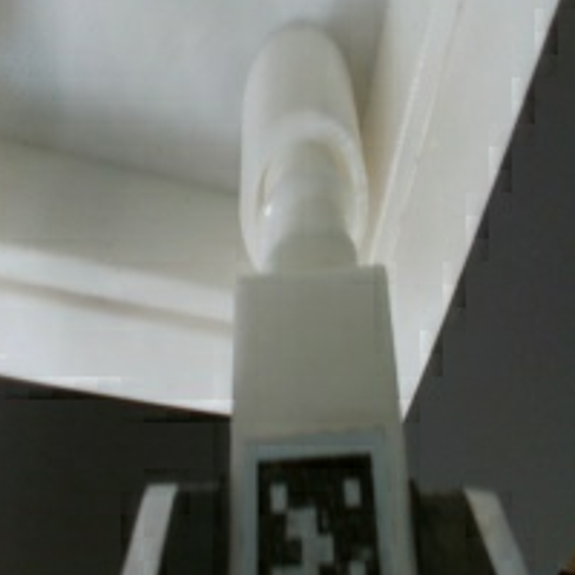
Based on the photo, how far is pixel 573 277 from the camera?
0.560 ft

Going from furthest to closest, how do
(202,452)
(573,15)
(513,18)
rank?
(202,452) > (573,15) > (513,18)

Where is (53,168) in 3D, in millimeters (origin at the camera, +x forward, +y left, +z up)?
(145, 74, 21)

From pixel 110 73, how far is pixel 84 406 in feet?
0.29

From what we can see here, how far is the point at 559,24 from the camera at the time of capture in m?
0.13

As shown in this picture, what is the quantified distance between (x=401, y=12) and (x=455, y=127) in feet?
0.08

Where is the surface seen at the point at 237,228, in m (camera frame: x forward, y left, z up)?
(0.151, 0.017, 0.011)

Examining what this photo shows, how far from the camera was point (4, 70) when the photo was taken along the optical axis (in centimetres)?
13.5

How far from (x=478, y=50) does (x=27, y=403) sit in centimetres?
18.4

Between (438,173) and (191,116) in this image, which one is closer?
(438,173)

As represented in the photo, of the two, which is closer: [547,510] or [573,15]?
[573,15]

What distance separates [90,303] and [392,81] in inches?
3.75

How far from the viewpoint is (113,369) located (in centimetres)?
13.9

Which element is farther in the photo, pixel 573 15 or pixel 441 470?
pixel 441 470

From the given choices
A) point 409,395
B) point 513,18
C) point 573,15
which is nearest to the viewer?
point 513,18

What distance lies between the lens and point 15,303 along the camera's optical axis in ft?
0.44

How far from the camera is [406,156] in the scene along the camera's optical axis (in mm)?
119

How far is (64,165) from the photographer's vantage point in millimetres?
146

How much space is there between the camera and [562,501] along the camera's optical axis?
23.4 centimetres

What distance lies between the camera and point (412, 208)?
0.12 meters

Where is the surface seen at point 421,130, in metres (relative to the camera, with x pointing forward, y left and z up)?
(0.115, -0.034, 0.022)

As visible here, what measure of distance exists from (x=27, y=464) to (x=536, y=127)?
21.7 centimetres

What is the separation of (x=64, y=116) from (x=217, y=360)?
64mm
